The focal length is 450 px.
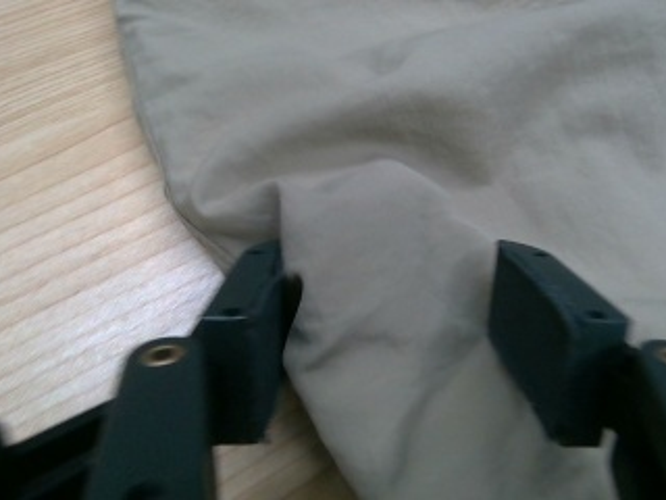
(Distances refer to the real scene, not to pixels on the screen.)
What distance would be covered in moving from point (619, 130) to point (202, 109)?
108 mm

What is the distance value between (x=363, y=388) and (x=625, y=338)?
0.149ft

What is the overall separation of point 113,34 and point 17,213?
0.069m

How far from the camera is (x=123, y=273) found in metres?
0.117

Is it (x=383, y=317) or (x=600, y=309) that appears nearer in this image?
(x=600, y=309)

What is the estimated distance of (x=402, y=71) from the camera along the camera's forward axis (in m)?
0.115

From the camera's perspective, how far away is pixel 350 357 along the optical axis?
0.290 ft

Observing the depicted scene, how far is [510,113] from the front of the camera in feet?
0.370

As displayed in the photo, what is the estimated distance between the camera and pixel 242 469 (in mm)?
98

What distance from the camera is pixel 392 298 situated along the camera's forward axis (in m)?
0.092

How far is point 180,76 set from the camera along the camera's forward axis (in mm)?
122

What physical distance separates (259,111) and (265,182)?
0.022 meters

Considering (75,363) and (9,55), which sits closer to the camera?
(75,363)

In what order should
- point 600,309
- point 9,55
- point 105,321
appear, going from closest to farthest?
point 600,309 → point 105,321 → point 9,55

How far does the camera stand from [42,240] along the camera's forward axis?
121 mm

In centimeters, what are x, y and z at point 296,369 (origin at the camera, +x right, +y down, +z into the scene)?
(-0.7, 2.3, 8.7)

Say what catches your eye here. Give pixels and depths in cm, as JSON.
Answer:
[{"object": "beige cloth", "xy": [533, 126], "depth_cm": 11.5}]

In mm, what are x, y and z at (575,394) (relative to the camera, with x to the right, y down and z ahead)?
(37, 22, 67)
